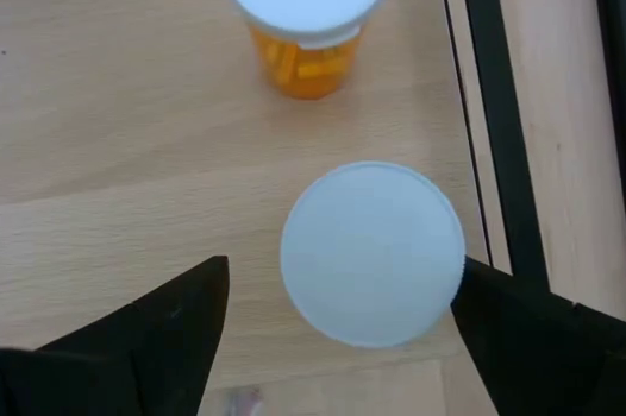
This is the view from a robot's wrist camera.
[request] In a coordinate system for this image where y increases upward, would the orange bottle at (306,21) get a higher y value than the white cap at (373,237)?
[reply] yes
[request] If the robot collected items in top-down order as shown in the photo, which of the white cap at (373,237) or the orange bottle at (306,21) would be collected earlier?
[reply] the orange bottle
